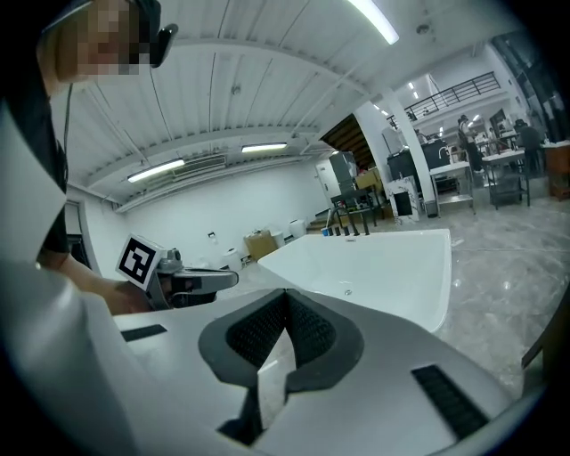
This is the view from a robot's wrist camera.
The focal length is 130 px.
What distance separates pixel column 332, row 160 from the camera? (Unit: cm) I'd estimate 370.4 centimeters.
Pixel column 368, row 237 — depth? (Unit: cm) It's roughly 96.6 centimeters from the lens.
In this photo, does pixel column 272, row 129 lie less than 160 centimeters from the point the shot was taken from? No.
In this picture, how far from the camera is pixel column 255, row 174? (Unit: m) The camera is 4.198 meters from pixel column 255, row 174.
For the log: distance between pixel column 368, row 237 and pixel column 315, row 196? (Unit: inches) Around 175.9 inches, point to point.
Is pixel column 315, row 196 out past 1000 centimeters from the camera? No.
